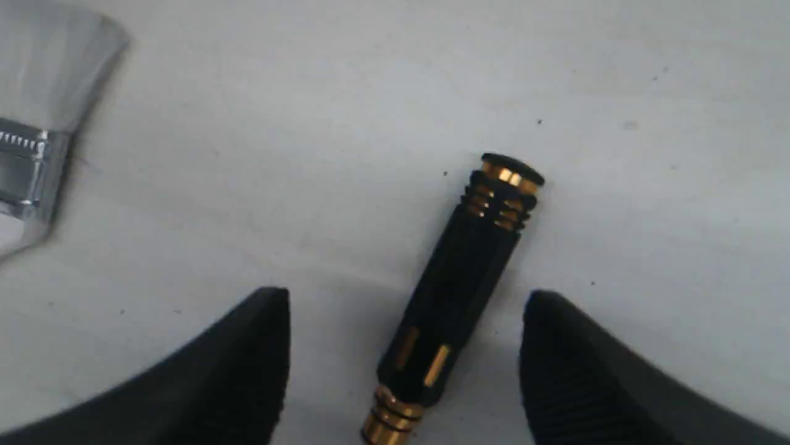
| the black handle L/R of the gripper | right |
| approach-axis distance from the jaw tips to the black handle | 0.8 in |
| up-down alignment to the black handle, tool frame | up 0.1 in |
